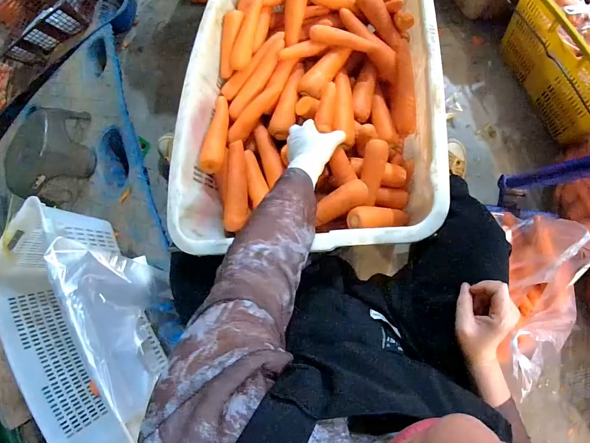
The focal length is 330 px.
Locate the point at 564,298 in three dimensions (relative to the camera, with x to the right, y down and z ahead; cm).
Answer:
(57.2, 15.7, 52.3)

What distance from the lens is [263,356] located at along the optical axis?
0.721 feet

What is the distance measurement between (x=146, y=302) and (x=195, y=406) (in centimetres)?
61.0

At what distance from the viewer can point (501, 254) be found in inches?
16.06

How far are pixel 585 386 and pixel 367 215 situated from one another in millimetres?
957

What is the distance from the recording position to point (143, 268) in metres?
0.717

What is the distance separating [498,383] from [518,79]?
2.913 feet

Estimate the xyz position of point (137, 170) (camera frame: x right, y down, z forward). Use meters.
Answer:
(-0.448, -0.149, 0.850)

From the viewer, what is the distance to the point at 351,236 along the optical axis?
48.0 centimetres

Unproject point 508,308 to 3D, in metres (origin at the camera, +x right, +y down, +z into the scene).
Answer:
(0.247, 0.100, 0.319)

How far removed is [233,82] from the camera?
68.2 centimetres

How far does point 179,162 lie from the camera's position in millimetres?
559

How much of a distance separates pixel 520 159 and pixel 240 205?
29.69 inches

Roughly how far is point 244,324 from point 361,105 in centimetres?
55.3

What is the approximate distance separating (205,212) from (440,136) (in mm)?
453

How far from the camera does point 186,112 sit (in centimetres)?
57.6

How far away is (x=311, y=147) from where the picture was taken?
22.07 inches

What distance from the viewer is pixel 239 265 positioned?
0.373m
